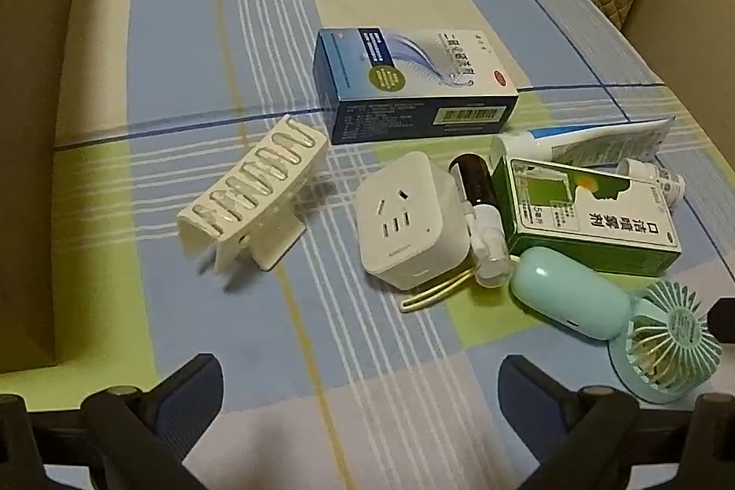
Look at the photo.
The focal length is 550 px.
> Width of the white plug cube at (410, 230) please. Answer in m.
0.054 meters
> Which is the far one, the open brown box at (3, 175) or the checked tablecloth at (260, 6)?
the checked tablecloth
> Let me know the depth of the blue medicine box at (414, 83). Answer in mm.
318 millimeters
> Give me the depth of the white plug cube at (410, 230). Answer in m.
0.256 meters
